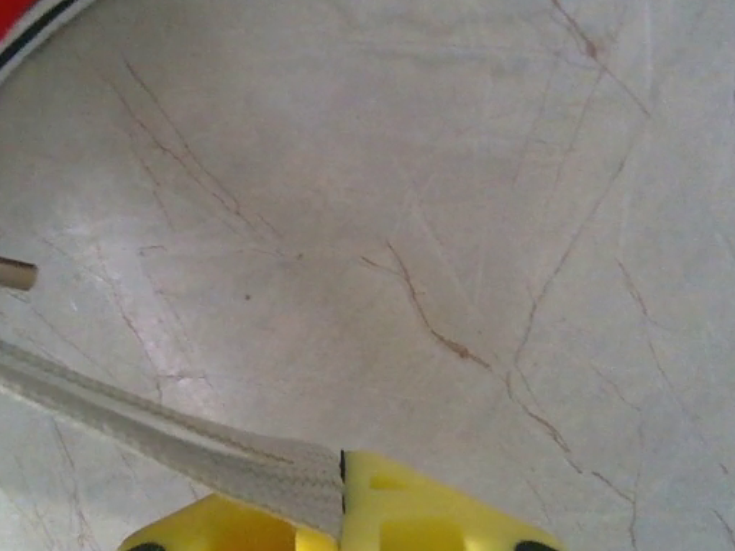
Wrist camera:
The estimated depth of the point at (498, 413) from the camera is 10.7 centimeters.
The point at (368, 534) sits 6.7 centimeters from the camera.
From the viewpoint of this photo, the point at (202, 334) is 10.3 centimeters away.
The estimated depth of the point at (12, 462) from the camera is 11.0 centimeters.
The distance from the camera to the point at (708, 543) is 11.3 centimeters.
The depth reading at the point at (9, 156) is 9.5 centimeters.
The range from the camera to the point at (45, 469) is 11.1 centimeters.
